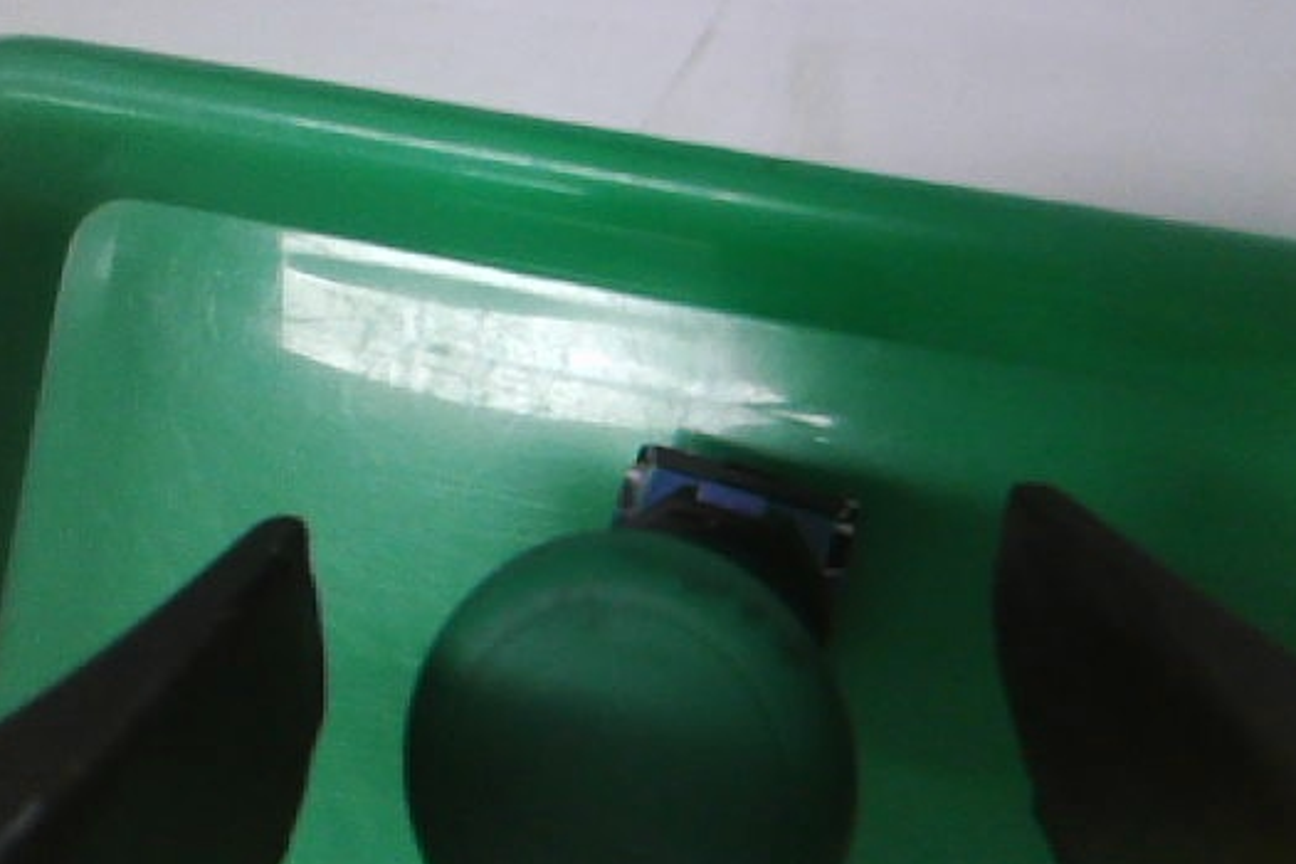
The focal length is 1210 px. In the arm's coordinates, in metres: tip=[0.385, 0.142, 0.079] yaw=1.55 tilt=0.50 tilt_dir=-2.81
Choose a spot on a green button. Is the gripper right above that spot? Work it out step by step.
Green button: pixel (628, 717)
Going straight down, the gripper lands at: (675, 596)
Offset right in the image ≈ -0.001 m
Offset up in the image ≈ -0.007 m
Image right, in the arm's axes = (cos(yaw), sin(yaw)) = (cos(1.55), sin(1.55)) = (0.021, 1.000)
Image up, in the arm's axes = (-sin(yaw), cos(yaw)) = (-1.000, 0.021)
Move = offset right × image right + offset up × image up = -0.001 × (0.021, 1.000) + (-0.007) × (-1.000, 0.021) = (0.007, -0.001) m
Goal = tip + move = (0.385, 0.142) + (0.007, -0.001) = (0.392, 0.141) m
Distance to move = √(0.007² + (-0.001)²) = 0.007 m
Lined up (within 0.02 m)? 0.007 < 0.02, so yes
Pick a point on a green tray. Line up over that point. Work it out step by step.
Green tray: pixel (401, 322)
Going straight down, the gripper lands at: (675, 596)
Offset right in the image ≈ -0.054 m
Offset up in the image ≈ 0.032 m
Image right, in the arm's axes = (cos(yaw), sin(yaw)) = (cos(1.55), sin(1.55)) = (0.021, 1.000)
Image up, in the arm's axes = (-sin(yaw), cos(yaw)) = (-1.000, 0.021)
Move = offset right × image right + offset up × image up = -0.054 × (0.021, 1.000) + 0.032 × (-1.000, 0.021) = (-0.033, -0.053) m
Goal = tip + move = (0.385, 0.142) + (-0.033, -0.053) = (0.352, 0.089) m
Distance to move = √((-0.033)² + (-0.053)²) = 0.062 m
Lined up before moving (within 0.02 m)? 0.062 ≥ 0.02, so no
